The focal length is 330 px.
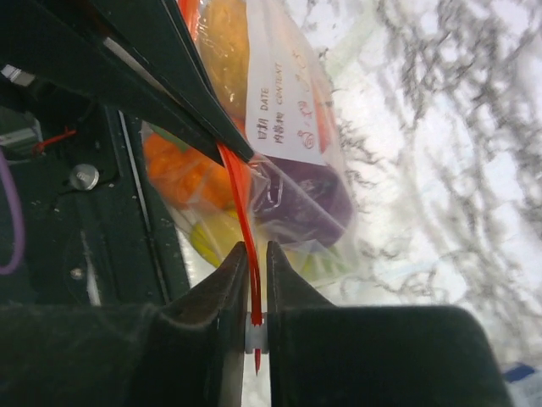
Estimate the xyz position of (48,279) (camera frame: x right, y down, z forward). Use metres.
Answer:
(-0.229, 0.076, 0.336)

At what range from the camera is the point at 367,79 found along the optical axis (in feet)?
1.256

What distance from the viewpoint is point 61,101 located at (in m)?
0.330

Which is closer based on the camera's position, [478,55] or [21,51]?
[21,51]

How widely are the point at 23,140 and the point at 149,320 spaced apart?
425mm

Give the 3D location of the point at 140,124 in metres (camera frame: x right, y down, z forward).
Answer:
(-0.151, -0.092, 0.375)

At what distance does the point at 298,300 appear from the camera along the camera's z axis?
82 millimetres

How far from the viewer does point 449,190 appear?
1.181ft

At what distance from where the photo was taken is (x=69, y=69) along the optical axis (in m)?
0.092

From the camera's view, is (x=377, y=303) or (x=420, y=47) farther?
(x=420, y=47)

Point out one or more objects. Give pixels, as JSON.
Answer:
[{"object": "strip", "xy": [240, 188]}]

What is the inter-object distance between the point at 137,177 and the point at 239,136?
26.4 cm

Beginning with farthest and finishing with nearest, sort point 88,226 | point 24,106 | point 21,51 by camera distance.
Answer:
point 88,226 → point 24,106 → point 21,51

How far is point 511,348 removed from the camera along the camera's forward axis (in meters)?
0.331

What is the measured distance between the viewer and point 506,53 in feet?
1.283

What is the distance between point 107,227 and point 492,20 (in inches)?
20.01

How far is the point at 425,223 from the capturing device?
35.3 centimetres

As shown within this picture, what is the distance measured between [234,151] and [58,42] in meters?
0.068
